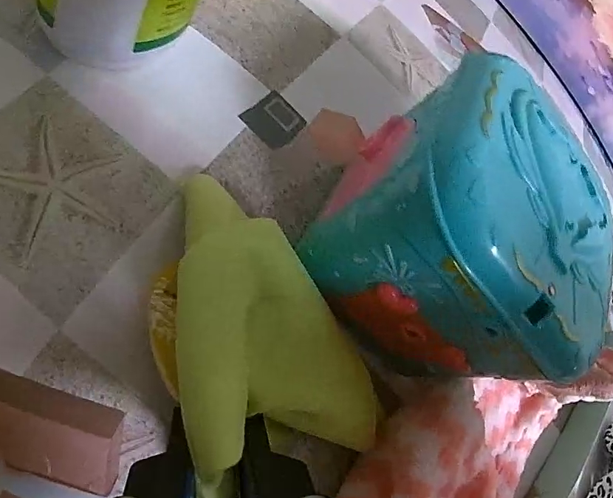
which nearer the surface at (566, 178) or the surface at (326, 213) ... the surface at (566, 178)
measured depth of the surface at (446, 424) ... 13.1 cm
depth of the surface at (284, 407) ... 12.3 cm
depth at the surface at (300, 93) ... 18.8 cm
